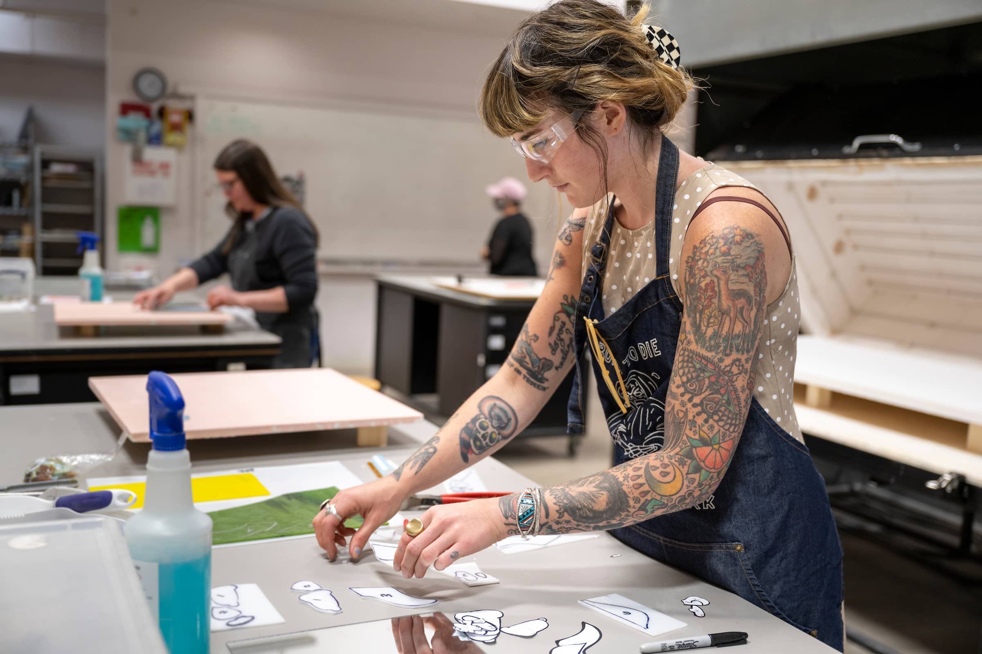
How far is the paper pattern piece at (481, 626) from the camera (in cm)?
93.2
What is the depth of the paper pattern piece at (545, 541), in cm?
120.4
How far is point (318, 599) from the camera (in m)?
0.974
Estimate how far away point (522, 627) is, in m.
0.930
